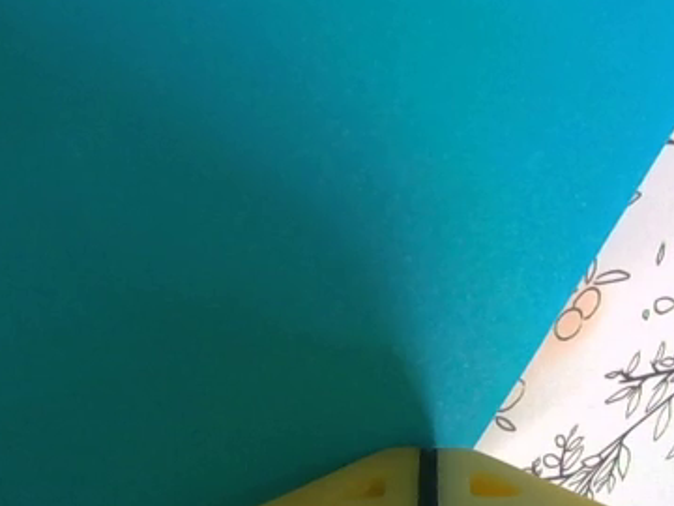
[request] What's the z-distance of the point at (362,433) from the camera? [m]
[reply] 0.089 meters
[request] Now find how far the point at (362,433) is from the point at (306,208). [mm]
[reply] 31 millimeters
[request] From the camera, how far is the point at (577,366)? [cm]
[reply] 10.3 centimeters
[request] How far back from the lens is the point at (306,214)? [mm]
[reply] 73 millimeters
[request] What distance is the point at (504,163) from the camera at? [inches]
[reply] 3.2 inches
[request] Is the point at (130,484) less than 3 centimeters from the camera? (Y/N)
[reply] N
